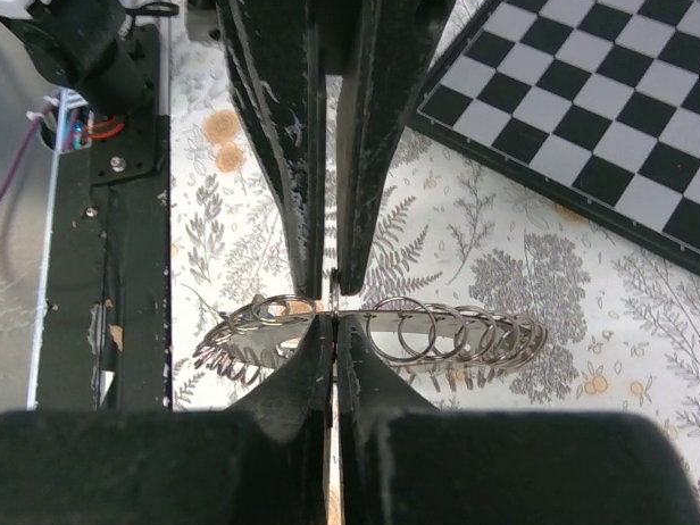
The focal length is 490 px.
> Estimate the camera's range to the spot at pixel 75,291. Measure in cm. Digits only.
44.1
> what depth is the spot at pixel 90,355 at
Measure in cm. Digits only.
41.7
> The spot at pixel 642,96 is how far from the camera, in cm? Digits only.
40.5
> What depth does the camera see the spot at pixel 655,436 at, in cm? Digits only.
3.3
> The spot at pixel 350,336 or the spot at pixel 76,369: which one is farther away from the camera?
spot at pixel 76,369
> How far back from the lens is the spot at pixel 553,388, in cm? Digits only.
35.6
